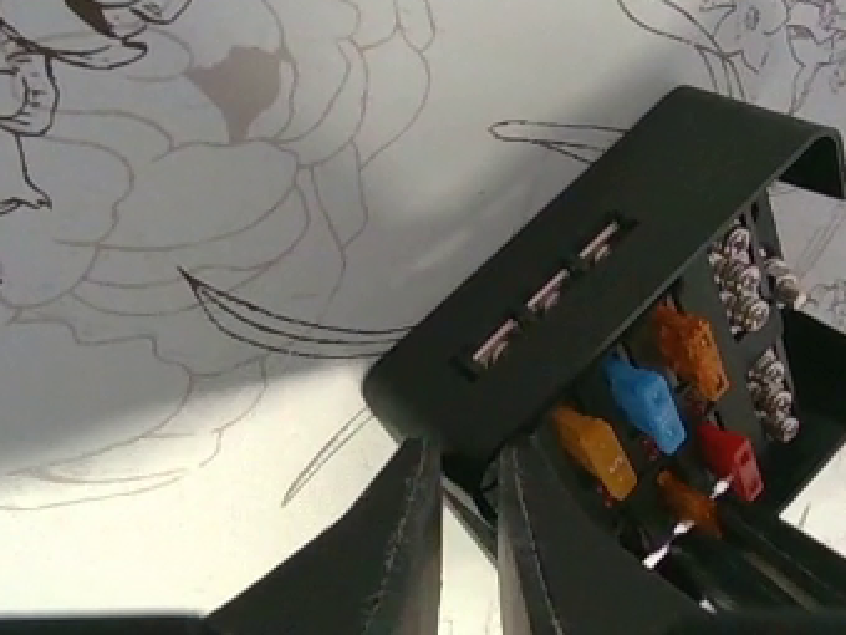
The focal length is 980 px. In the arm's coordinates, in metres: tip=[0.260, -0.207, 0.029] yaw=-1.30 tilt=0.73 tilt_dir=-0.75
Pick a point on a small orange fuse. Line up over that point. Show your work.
Small orange fuse: pixel (690, 504)
Spot straight below the gripper: (372, 408)
Gap right in the picture ≈ 0.054 m
Gap up in the picture ≈ -0.031 m
Picture right, in the arm's axes = (cos(yaw), sin(yaw)) = (cos(-1.30), sin(-1.30)) = (0.267, -0.964)
Picture up, in the arm's axes = (-sin(yaw), cos(yaw)) = (0.964, 0.267)
Move = gap right × picture right + gap up × picture up = 0.054 × (0.267, -0.964) + (-0.031) × (0.964, 0.267) = (-0.015, -0.060) m
Target = tip + move = (0.260, -0.207) + (-0.015, -0.060) = (0.245, -0.267) m
Distance to move = √((-0.015)² + (-0.060)²) = 0.062 m
Already lined up (within 0.02 m)? 0.062 ≥ 0.02, so no
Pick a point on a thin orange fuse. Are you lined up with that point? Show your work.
Thin orange fuse: pixel (590, 442)
Spot straight below the gripper: (372, 408)
Gap right in the picture ≈ 0.027 m
Gap up in the picture ≈ -0.004 m
Picture right, in the arm's axes = (cos(yaw), sin(yaw)) = (cos(-1.30), sin(-1.30)) = (0.267, -0.964)
Picture up, in the arm's axes = (-sin(yaw), cos(yaw)) = (0.964, 0.267)
Move = gap right × picture right + gap up × picture up = 0.027 × (0.267, -0.964) + (-0.004) × (0.964, 0.267) = (0.003, -0.027) m
Target = tip + move = (0.260, -0.207) + (0.003, -0.027) = (0.263, -0.234) m
Distance to move = √(0.003² + (-0.027)²) = 0.027 m
Lined up (within 0.02 m)? 0.027 ≥ 0.02, so no
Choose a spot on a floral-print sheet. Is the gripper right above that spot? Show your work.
Floral-print sheet: pixel (125, 73)
Spot straight below the gripper: (372, 408)
Gap right in the picture ≈ -0.029 m
Gap up in the picture ≈ 0.060 m
Picture right, in the arm's axes = (cos(yaw), sin(yaw)) = (cos(-1.30), sin(-1.30)) = (0.267, -0.964)
Picture up, in the arm's axes = (-sin(yaw), cos(yaw)) = (0.964, 0.267)
Move = gap right × picture right + gap up × picture up = -0.029 × (0.267, -0.964) + 0.060 × (0.964, 0.267) = (0.050, 0.044) m
Target = tip + move = (0.260, -0.207) + (0.050, 0.044) = (0.310, -0.163) m
Distance to move = √(0.050² + 0.044²) = 0.067 m
Lined up (within 0.02 m)? 0.067 ≥ 0.02, so no
